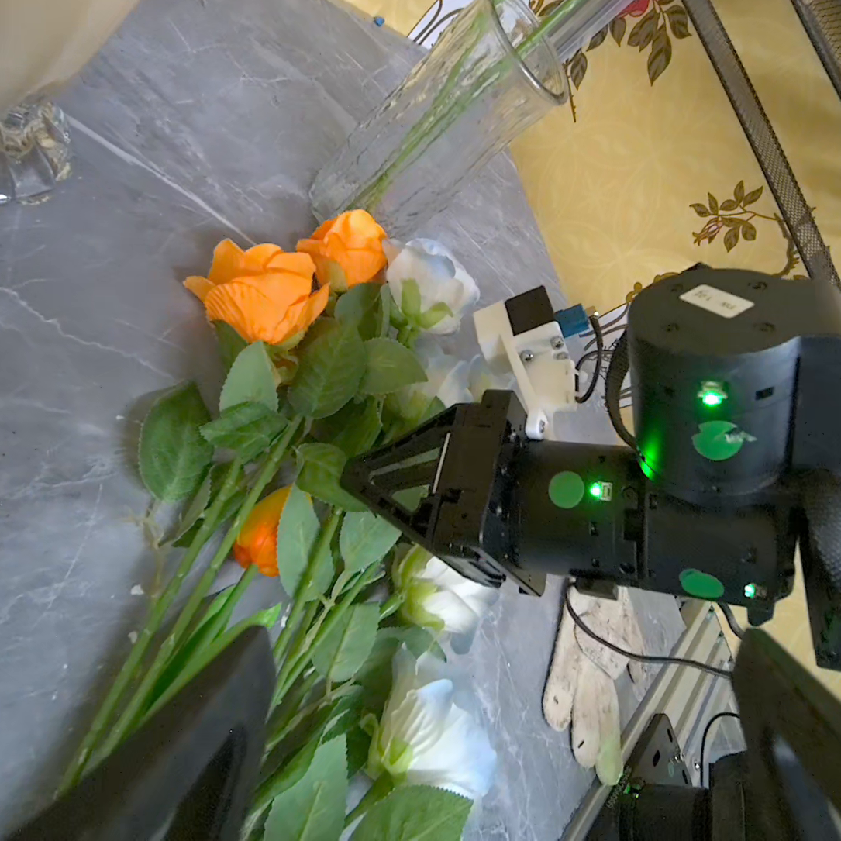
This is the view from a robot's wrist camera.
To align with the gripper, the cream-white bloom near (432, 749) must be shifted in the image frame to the right.
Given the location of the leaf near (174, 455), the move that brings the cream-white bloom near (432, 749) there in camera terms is 12.9 centimetres left, 13.5 centimetres up and 0.3 centimetres forward.
